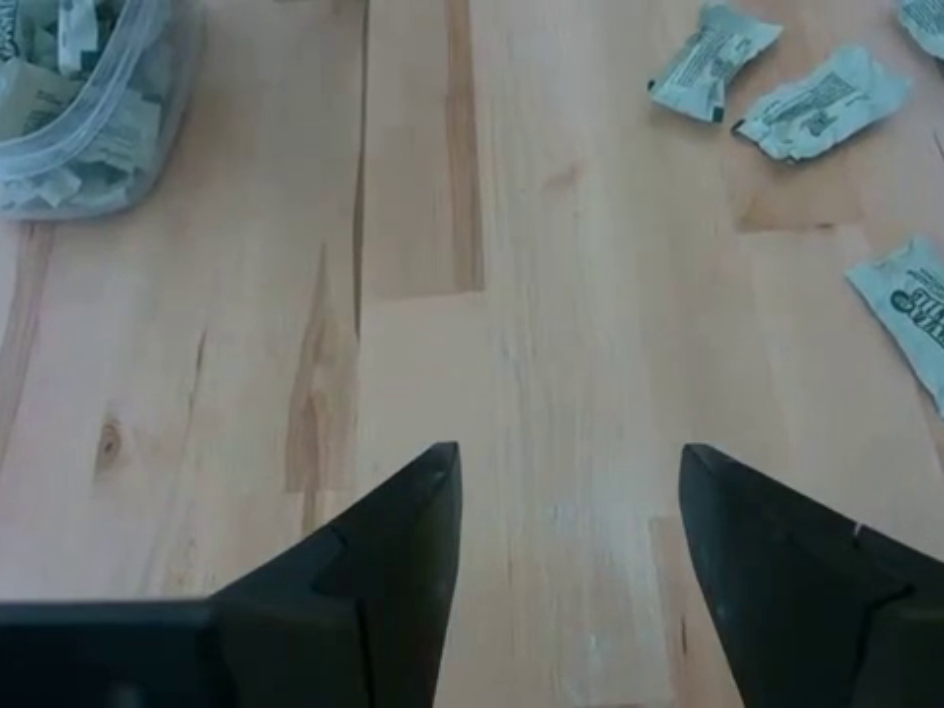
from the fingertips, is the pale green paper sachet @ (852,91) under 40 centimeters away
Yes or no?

yes

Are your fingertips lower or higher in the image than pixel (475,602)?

higher

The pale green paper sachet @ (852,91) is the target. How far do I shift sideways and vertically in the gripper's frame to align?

11.3 centimeters right / 6.9 centimeters up

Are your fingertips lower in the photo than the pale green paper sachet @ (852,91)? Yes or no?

yes

